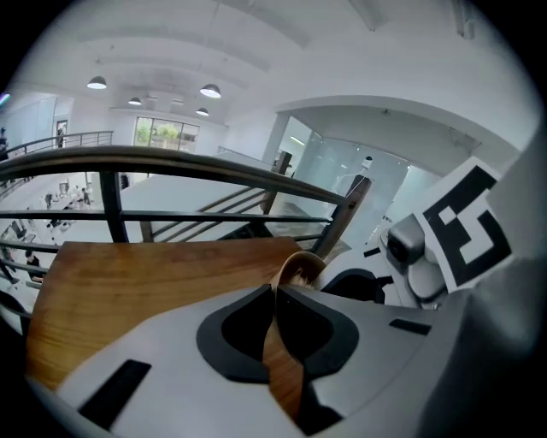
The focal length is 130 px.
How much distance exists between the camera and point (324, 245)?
1305 millimetres

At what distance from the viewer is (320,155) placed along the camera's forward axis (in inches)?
137.80

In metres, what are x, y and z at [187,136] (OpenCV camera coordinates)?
(-3.791, -3.758, 4.576)

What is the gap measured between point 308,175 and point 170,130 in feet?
19.929

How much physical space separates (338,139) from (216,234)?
386.7cm

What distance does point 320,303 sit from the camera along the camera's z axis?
0.066m

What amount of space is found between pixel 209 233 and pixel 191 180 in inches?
39.20

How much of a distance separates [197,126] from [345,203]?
260.98 inches

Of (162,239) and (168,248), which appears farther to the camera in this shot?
(162,239)

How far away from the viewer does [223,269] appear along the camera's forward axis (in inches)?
14.96

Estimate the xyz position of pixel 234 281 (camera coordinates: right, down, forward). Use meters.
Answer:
(-0.113, 0.186, 0.361)

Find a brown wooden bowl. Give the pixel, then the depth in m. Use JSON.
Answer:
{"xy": [298, 271], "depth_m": 0.142}

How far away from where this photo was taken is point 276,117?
252.6cm

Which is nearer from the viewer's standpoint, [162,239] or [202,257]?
[202,257]

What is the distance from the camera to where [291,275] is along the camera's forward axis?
0.458 feet

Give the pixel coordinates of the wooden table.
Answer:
[129,283]

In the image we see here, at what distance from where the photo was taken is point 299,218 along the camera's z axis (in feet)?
2.759

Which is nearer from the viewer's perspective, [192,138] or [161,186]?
[161,186]

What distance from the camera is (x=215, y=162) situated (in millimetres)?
397
